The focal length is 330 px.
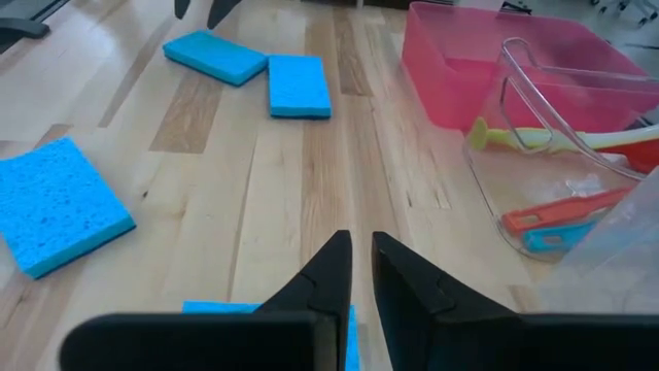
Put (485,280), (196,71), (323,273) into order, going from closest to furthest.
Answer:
(323,273) → (485,280) → (196,71)

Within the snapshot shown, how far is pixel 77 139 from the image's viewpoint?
29.7 centimetres

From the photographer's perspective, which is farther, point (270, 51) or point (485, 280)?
point (270, 51)

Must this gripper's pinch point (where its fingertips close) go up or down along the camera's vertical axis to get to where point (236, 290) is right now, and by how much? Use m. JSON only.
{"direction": "down", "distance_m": 0.049}

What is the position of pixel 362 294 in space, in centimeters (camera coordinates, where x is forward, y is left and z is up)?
(23.3, -2.4, -7.3)

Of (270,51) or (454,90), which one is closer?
(454,90)

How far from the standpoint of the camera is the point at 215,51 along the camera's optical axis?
40.4 centimetres

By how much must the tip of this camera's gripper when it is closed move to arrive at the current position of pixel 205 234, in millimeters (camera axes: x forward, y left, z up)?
(140, 102, -15)

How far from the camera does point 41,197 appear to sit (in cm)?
23.4

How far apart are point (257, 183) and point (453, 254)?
17.2 cm

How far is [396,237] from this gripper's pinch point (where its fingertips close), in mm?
169

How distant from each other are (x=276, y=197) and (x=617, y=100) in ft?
1.206

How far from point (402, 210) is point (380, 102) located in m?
0.164

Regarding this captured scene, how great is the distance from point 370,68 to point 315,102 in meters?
0.137

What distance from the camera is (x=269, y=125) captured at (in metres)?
0.345

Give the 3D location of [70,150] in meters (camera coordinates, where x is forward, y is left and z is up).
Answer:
(0.266, 0.207, 0.031)

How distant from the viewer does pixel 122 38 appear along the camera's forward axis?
0.426 metres

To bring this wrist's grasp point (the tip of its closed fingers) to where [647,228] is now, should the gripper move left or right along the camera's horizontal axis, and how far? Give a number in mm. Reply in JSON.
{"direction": "right", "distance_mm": 171}

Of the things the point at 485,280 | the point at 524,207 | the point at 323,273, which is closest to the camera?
the point at 323,273

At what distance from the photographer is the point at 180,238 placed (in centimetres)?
24.4

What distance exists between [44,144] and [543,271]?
432 mm

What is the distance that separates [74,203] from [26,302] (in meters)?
0.067

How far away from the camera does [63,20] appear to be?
0.440m

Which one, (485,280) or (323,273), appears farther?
(485,280)

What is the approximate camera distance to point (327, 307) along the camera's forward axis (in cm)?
6.0

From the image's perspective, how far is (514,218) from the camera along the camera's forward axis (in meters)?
0.289

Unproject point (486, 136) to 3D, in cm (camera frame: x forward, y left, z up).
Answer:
(31.0, -14.7, 4.9)
